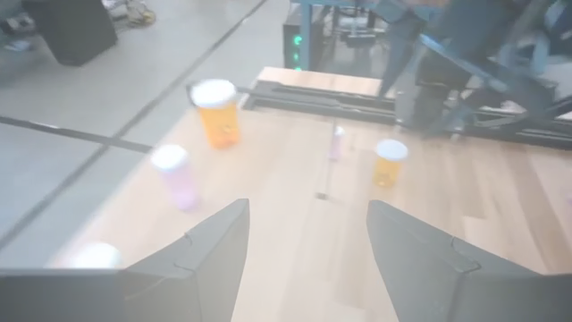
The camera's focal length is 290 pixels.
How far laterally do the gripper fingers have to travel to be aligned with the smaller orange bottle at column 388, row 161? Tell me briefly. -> Just about 14.3 cm right.
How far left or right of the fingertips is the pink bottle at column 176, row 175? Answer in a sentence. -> It comes to 10.4 cm left.
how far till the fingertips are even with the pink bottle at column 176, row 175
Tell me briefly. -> Roughly 12.8 cm ahead of the tips.
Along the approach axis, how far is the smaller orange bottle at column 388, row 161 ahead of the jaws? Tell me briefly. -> Approximately 32.0 cm.
